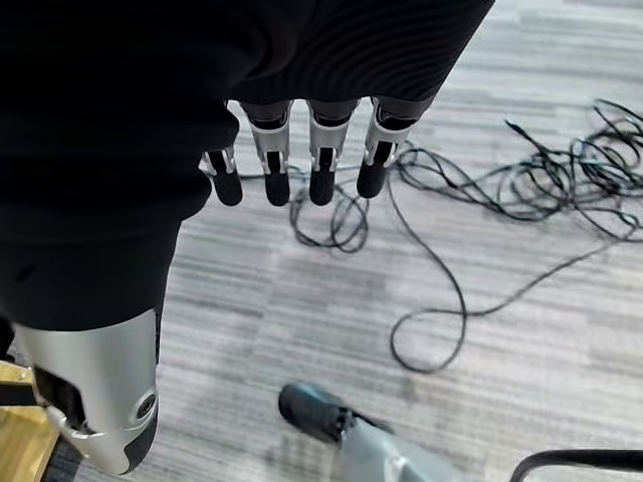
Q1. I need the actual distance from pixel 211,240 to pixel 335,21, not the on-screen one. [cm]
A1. Approx. 65.3 centimetres.

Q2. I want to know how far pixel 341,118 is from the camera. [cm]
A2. Approx. 14.7 centimetres.

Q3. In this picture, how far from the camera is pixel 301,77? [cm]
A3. Approx. 8.9 centimetres.

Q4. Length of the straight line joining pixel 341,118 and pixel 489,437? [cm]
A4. Approx. 55.2 centimetres.

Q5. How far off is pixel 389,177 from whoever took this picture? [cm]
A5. Approx. 71.0 centimetres.

